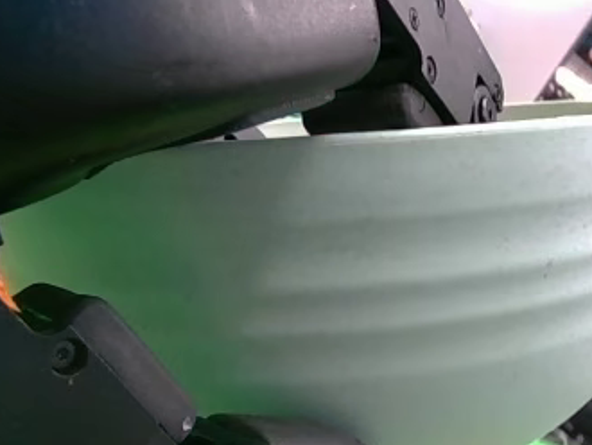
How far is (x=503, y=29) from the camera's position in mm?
1438

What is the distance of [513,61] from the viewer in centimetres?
136.1

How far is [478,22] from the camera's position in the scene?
1532mm

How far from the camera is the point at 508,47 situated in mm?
1400
